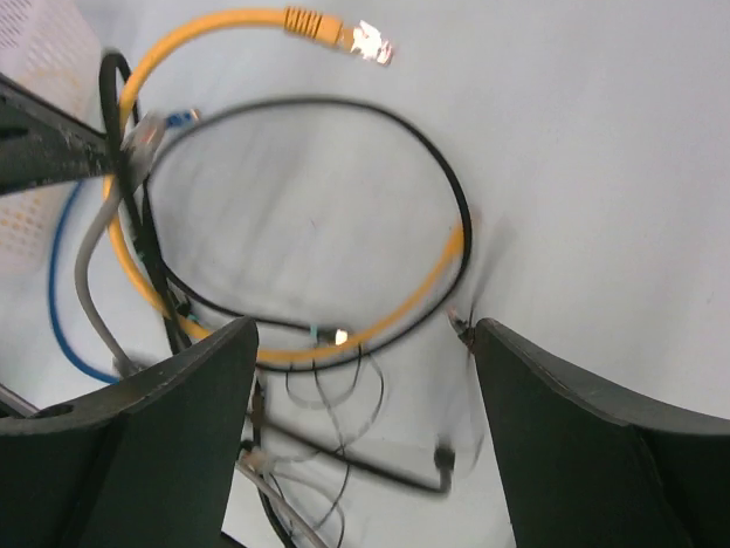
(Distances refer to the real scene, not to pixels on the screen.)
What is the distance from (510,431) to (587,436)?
4.1 cm

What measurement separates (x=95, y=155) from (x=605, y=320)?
0.31 metres

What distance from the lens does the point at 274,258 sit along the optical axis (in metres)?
0.40

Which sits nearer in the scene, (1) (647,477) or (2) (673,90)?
(1) (647,477)

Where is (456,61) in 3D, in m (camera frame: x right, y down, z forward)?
(0.080, -0.184, 0.394)

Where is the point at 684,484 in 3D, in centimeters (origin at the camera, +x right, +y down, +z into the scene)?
(3.7, 2.5, 5.2)

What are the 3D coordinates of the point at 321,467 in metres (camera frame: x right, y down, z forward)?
(-0.033, 0.145, 0.340)

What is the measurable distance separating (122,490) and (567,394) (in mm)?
77

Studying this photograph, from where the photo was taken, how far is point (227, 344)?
119 mm

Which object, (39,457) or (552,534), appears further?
(552,534)

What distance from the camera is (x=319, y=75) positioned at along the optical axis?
0.43m

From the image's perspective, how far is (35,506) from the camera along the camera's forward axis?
0.06m

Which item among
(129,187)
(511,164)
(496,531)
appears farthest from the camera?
(511,164)

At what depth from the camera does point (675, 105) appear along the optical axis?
0.33 metres

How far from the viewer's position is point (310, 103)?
429mm

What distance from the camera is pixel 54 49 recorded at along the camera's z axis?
17.75 inches

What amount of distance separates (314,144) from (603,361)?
11.53 inches

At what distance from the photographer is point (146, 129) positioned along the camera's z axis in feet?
0.68

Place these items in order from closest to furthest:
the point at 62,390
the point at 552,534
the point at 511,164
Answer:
the point at 552,534, the point at 511,164, the point at 62,390

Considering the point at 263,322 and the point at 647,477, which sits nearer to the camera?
the point at 647,477

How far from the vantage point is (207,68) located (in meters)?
0.48

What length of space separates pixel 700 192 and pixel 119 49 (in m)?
0.60

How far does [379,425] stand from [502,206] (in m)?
0.19
